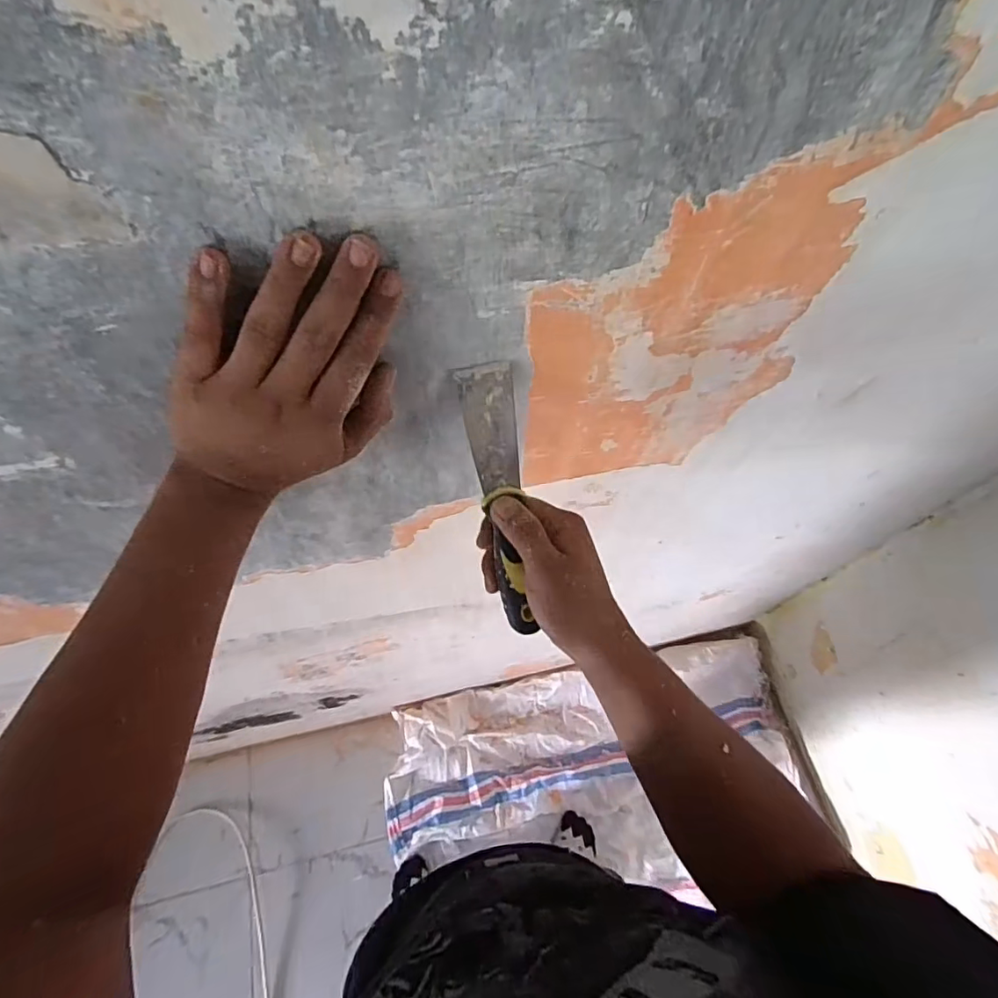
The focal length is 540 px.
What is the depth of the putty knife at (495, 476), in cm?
37.7
